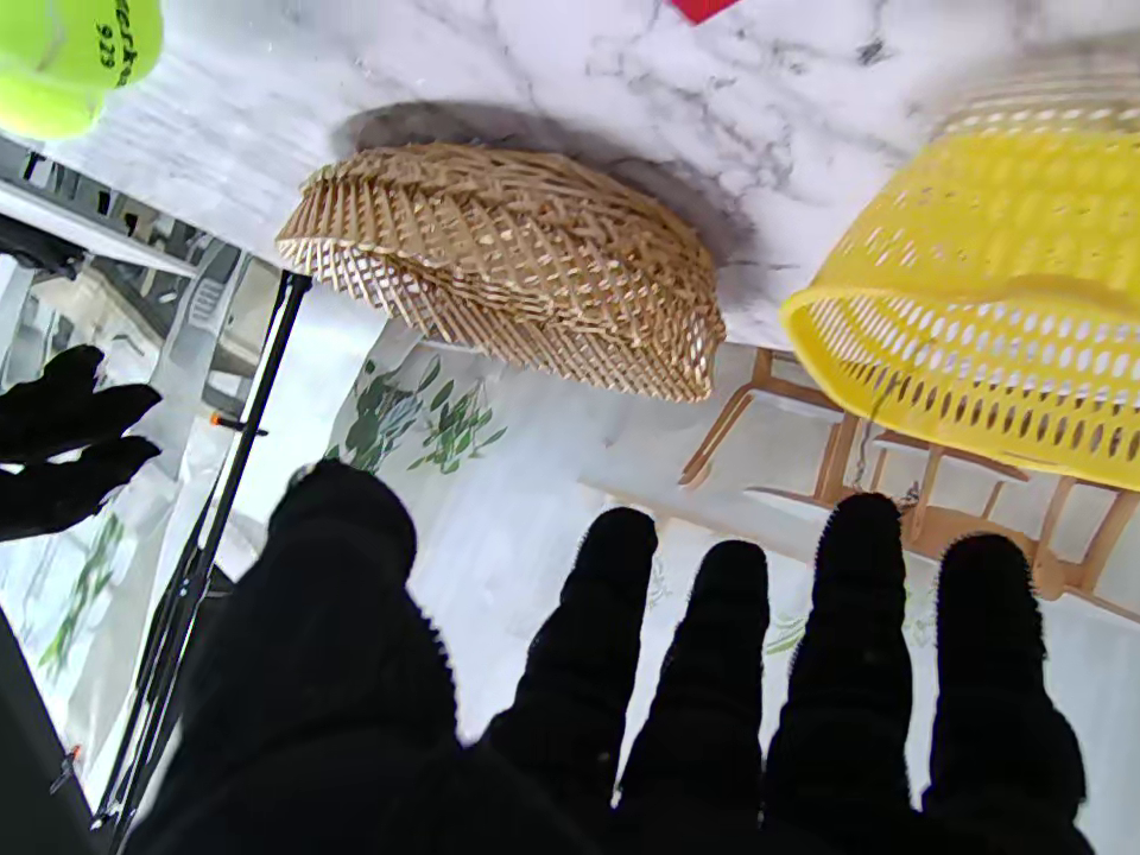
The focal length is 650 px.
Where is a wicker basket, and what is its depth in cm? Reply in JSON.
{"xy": [518, 267], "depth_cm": 28.5}
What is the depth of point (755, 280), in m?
0.381
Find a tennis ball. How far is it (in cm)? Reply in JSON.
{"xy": [52, 59], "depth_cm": 24.1}
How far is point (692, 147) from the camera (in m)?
0.262
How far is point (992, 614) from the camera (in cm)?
10.8
